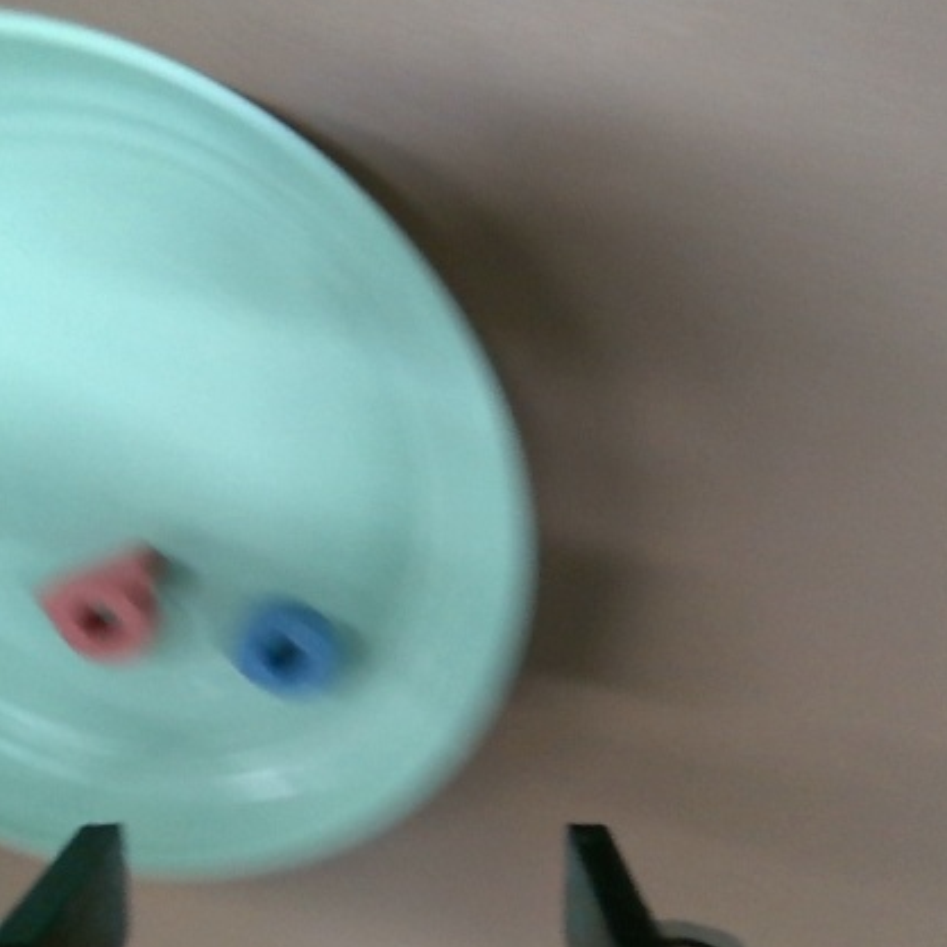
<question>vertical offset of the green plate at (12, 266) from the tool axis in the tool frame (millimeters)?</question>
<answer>The gripper's vertical error to the green plate at (12, 266), expressed in its own frame, is 114 mm up.</answer>
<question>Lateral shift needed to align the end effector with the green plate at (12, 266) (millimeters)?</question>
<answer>Measured left/right from the fingertips, the green plate at (12, 266) sits 72 mm left.</answer>
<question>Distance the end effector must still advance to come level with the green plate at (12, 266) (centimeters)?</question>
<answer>Only counting the approach direction, the green plate at (12, 266) is forward of the fingertip plane by 3.2 cm.</answer>
